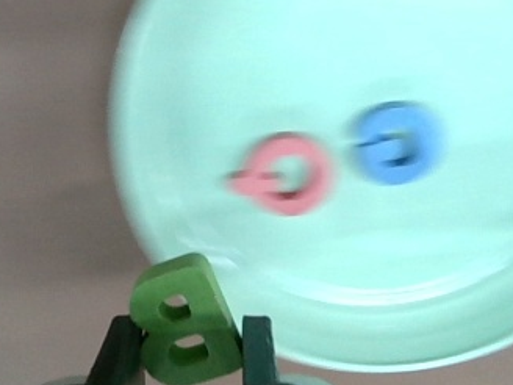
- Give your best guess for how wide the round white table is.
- I can't spot any round white table.
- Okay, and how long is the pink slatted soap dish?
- I don't see a pink slatted soap dish.
- Okay, and how long is the green letter?
- about 1.2 inches
